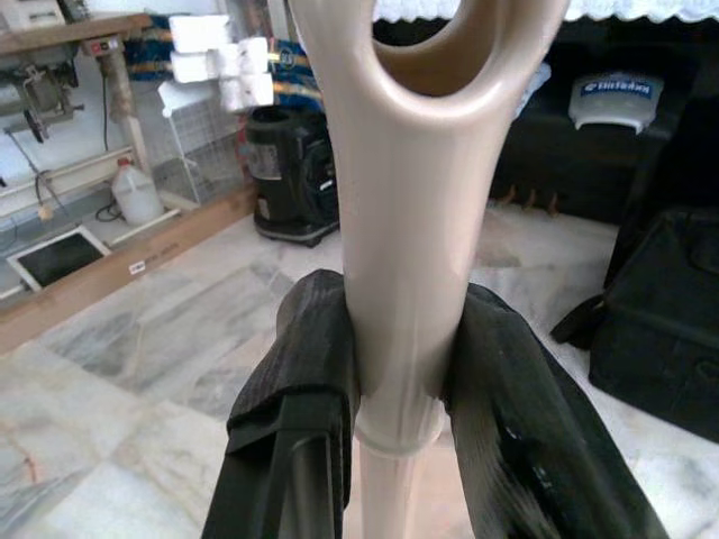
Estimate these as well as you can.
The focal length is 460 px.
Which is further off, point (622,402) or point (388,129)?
point (622,402)
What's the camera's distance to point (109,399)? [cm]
102.8
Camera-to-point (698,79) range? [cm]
97.6
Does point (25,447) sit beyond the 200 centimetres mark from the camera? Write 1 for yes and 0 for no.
0
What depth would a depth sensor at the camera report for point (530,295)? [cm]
117.9
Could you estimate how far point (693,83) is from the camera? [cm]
98.2
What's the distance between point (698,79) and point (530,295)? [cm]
59.8
